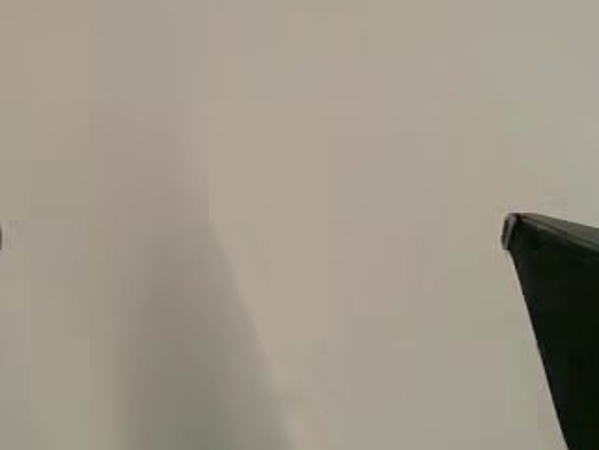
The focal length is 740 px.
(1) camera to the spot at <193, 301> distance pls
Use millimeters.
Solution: 168 mm
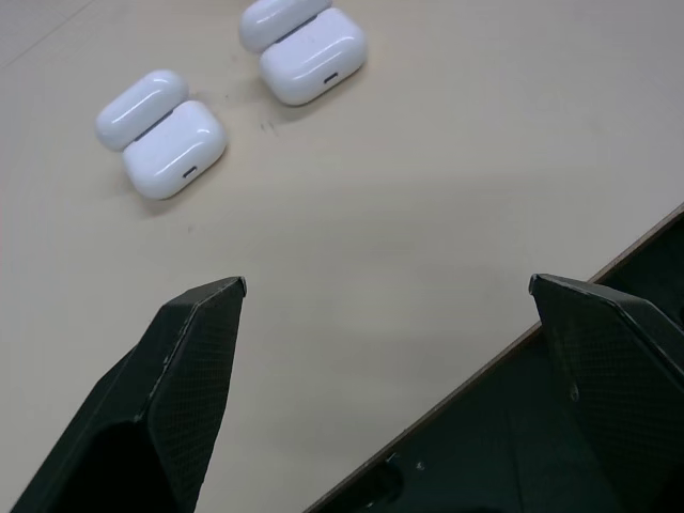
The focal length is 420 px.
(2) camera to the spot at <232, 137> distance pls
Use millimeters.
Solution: 224 mm
